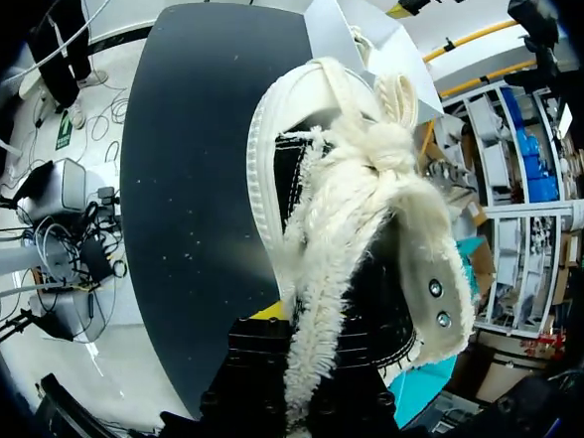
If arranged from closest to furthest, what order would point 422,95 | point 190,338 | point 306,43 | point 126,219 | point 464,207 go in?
1. point 126,219
2. point 190,338
3. point 306,43
4. point 422,95
5. point 464,207

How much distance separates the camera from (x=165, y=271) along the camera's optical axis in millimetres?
268

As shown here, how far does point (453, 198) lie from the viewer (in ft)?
4.41

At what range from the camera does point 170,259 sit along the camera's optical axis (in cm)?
27.3

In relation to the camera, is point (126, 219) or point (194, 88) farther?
point (194, 88)

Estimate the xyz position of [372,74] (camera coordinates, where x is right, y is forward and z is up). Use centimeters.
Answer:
(13.5, 27.8, 24.8)

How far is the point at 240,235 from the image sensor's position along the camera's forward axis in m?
0.32

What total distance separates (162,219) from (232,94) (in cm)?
24.5

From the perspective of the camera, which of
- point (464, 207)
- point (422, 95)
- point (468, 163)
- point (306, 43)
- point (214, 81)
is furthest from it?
point (468, 163)

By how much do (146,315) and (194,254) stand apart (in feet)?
0.44

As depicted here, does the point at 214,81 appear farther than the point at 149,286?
Yes

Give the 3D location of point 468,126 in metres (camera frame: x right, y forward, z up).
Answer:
(1.895, 1.507, 1.026)

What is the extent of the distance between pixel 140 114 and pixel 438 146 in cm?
242.5

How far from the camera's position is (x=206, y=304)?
289mm

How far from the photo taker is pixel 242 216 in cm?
32.1

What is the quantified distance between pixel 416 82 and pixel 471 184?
1898mm

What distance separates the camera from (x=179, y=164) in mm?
286

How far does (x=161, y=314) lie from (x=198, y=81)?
0.40 meters

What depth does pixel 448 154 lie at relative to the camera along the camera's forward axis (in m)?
1.66

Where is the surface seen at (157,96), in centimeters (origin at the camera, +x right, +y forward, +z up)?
(-23.9, 26.7, 21.6)

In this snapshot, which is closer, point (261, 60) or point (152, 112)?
point (152, 112)

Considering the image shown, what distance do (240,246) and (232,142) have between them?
0.556ft

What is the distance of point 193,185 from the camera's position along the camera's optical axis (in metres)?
0.29
